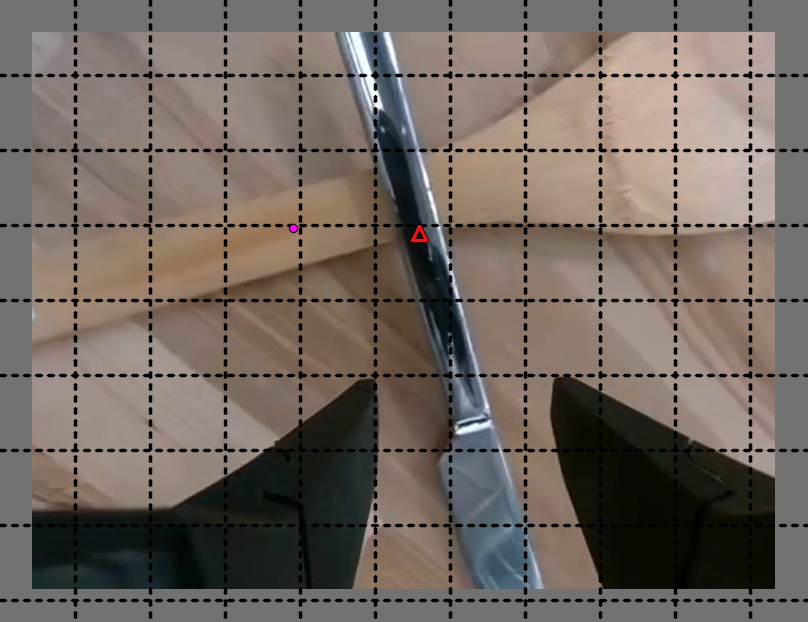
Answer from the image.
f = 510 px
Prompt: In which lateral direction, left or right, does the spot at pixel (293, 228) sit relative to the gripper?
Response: left

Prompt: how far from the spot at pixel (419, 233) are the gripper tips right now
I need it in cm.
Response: 4.2

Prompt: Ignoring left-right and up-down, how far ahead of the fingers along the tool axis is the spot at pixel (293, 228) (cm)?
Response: 2.8

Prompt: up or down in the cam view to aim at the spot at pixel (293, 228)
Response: up

